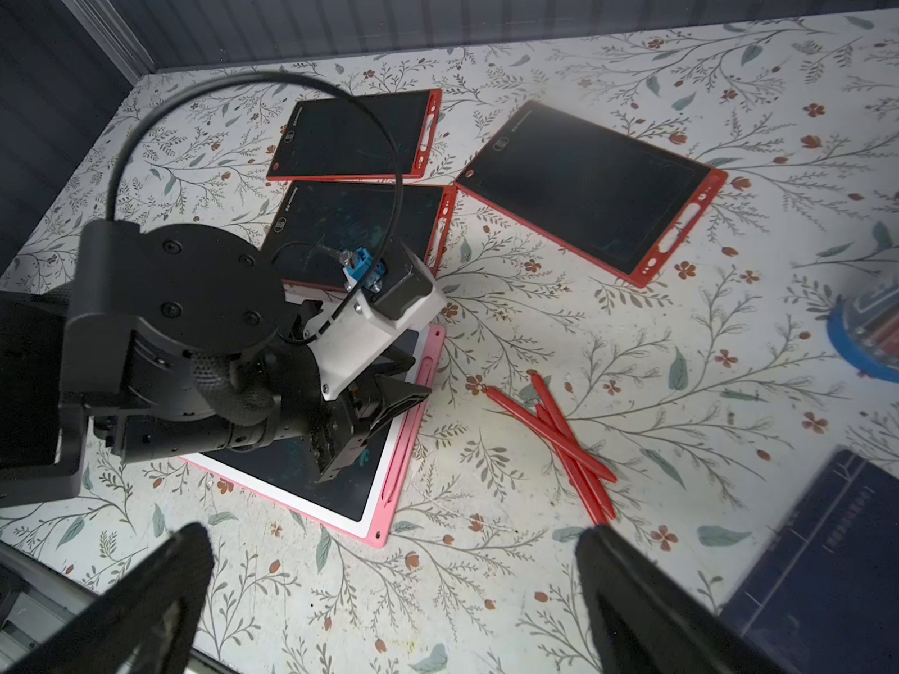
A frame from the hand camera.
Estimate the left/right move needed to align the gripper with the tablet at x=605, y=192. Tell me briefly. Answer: Maybe 203 mm right.
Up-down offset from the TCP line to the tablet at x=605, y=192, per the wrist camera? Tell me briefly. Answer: Go 34 mm up.
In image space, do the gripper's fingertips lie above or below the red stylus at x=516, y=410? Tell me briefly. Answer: The gripper's fingertips appear below the red stylus at x=516, y=410 in the image.
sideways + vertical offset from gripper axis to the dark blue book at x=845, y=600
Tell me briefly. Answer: Jog 260 mm right and 143 mm down.
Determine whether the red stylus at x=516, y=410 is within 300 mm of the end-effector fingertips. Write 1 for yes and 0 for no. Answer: 1
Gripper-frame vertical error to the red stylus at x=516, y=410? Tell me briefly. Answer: Move 108 mm down.
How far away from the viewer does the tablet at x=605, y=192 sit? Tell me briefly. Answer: Looks like 380 mm.
